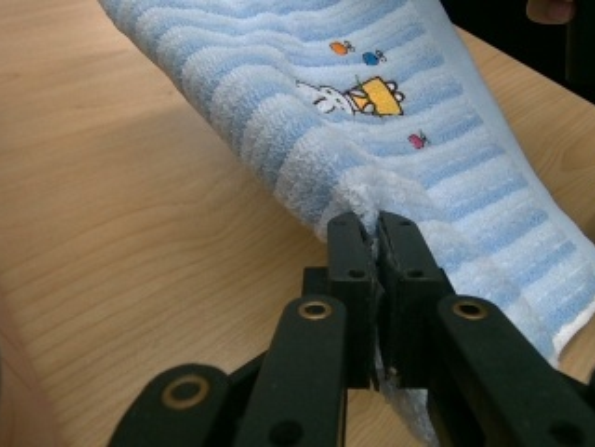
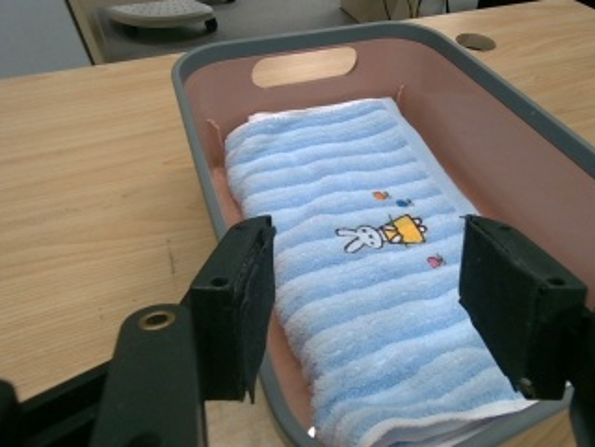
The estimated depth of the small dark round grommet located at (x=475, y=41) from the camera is 0.48 metres.
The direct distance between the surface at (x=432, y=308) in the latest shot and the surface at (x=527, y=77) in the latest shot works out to 0.35 metres.
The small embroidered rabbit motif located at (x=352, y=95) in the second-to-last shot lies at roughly 0.20 metres from the camera.
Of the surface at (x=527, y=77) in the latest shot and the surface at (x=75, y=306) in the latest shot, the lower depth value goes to the surface at (x=75, y=306) in the latest shot.
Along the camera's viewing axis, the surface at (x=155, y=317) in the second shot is 0.07 metres out.
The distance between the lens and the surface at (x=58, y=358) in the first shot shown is 0.17 metres.
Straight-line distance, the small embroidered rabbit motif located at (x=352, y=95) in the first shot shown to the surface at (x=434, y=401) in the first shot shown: 0.15 metres.
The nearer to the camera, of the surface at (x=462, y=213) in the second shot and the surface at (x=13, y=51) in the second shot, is the surface at (x=462, y=213) in the second shot.
